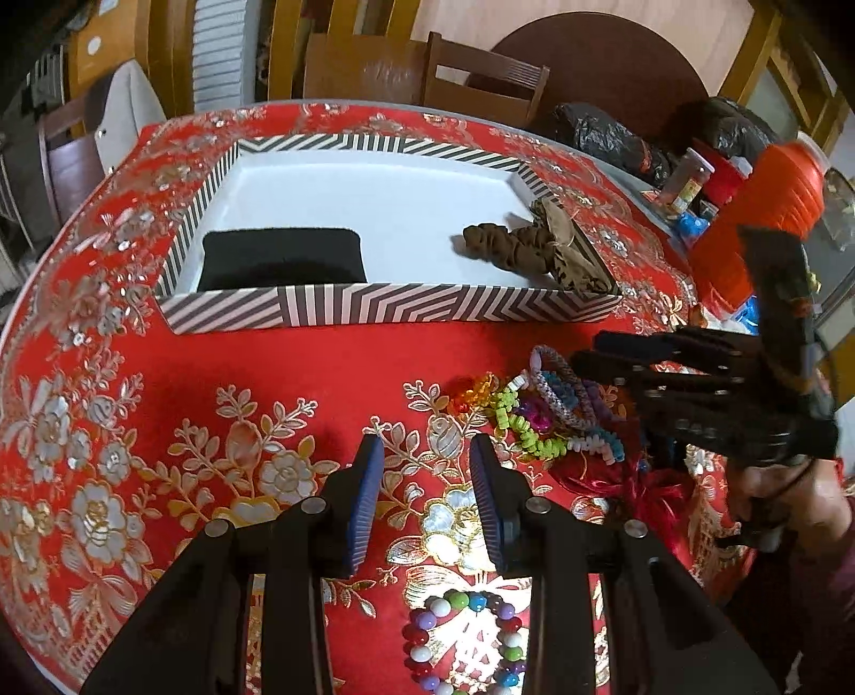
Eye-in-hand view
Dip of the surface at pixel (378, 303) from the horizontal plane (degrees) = 87 degrees
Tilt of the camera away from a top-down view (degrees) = 36 degrees
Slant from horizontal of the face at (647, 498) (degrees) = 17 degrees
